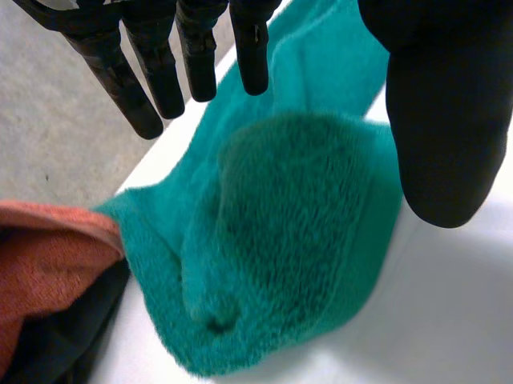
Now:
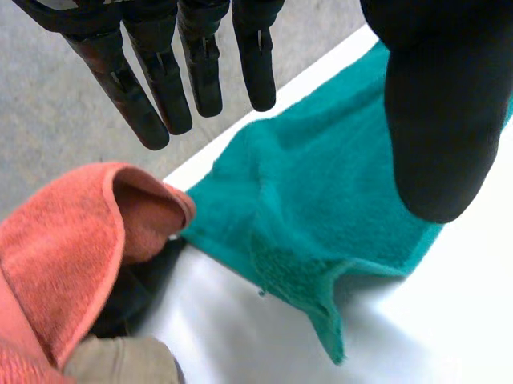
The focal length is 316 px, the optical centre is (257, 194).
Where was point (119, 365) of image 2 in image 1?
out of view
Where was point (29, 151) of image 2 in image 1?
out of view
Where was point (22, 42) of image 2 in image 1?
out of view
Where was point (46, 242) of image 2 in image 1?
out of view
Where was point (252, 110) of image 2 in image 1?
hidden
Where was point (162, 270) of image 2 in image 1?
[106, 305]
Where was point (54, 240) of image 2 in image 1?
out of view
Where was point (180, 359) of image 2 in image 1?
out of view
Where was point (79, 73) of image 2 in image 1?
out of view
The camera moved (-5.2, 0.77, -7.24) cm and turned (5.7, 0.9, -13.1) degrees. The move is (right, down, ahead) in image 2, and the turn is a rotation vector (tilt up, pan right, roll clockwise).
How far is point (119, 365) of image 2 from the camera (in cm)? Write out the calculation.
Match in image 1: out of view, so can't triangulate
Depth by eye ≈ 17.8 cm
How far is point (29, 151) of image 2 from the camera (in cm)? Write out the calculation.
Match in image 1: out of view, so can't triangulate
Depth by eye ≈ 52.2 cm
